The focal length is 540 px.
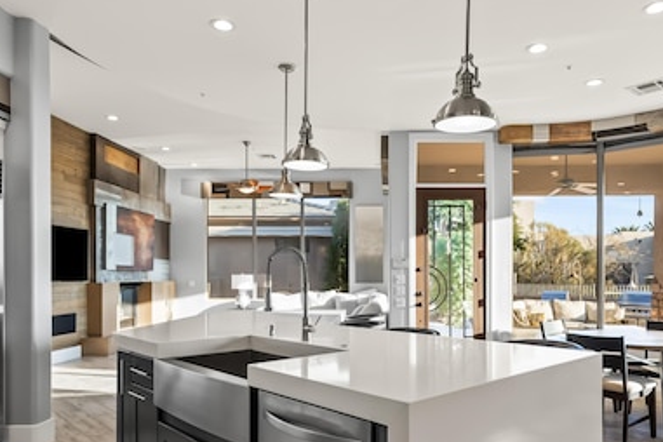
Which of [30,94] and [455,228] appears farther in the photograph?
[455,228]

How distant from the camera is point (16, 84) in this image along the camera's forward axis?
4.04m

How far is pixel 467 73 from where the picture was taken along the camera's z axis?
2.43 metres

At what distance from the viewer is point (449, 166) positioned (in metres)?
6.71

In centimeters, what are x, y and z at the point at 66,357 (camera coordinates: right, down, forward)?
(-362, 191, 770)

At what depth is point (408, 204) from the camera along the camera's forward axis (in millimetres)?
6551

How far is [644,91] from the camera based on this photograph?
5.05 metres

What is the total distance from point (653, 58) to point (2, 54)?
4.72 m

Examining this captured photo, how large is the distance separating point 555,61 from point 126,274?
283 inches

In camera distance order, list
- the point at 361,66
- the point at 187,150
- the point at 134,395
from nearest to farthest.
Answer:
1. the point at 134,395
2. the point at 361,66
3. the point at 187,150

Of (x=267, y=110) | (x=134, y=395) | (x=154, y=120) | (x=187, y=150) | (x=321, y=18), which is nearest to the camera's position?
(x=134, y=395)

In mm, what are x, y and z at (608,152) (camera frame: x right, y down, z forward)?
(3342, -819, 6415)

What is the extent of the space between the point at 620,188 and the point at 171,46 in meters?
5.08

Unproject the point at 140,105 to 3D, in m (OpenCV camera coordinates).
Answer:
(-2.21, -1.32, 6.78)

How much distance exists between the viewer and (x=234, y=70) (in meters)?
4.83

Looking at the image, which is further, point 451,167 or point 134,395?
point 451,167

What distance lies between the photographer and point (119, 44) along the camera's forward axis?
4.33 meters

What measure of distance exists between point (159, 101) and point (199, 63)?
211 cm

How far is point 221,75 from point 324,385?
394 centimetres

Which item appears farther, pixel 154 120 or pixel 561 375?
pixel 154 120

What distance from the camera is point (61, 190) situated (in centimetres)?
762

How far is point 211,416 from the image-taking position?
2.09m

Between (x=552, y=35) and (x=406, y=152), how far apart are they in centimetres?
289
